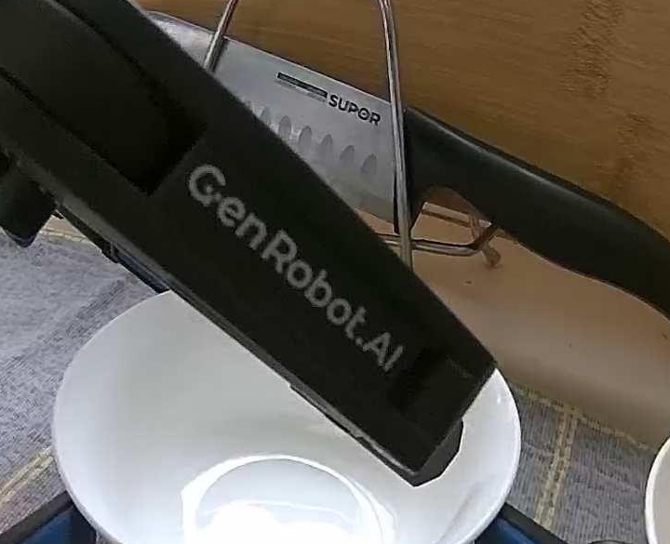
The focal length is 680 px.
Query: Answer this for the image: the spot at pixel (368, 193) closer to the camera than the spot at pixel (483, 530)?
Options: No | Yes
Result: No
Query: Answer this for the image: the spot at pixel (375, 13) closer to the camera than the spot at pixel (221, 106)?
Options: Yes | No
Result: No
Query: Answer this for the image: the spot at pixel (20, 332) closer to the camera than the spot at pixel (393, 519)?
Options: Yes | No
Result: No
Query: Range to the spot at pixel (175, 458)?
Options: 8.0 centimeters | 16.5 centimeters
Result: 16.5 centimeters
